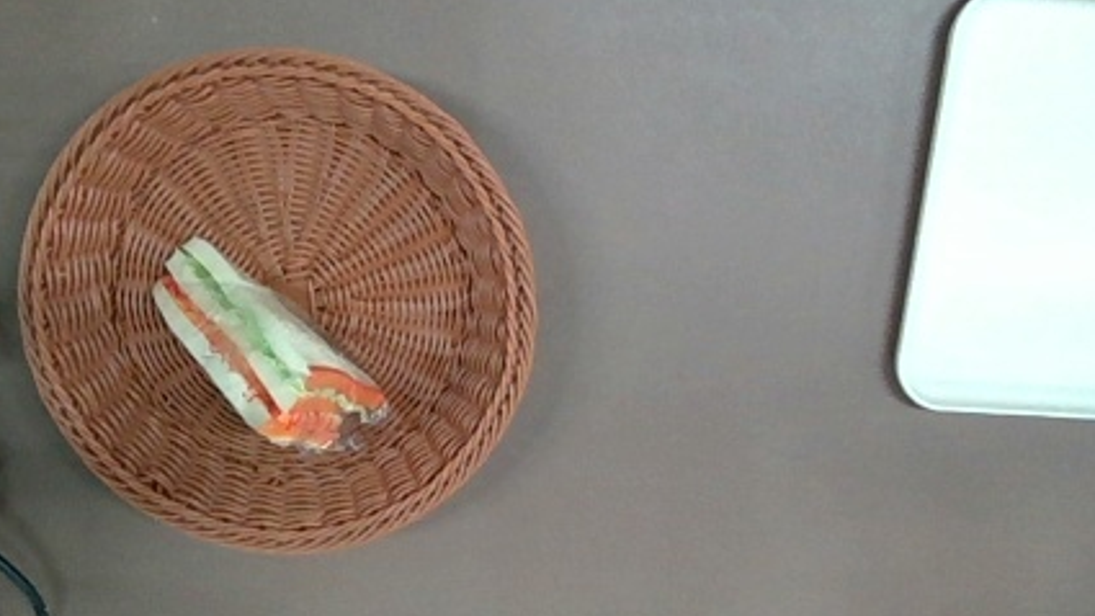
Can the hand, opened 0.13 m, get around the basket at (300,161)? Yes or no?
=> no
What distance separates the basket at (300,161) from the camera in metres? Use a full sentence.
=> Relative to the camera, the basket at (300,161) sits at a depth of 0.591 m.
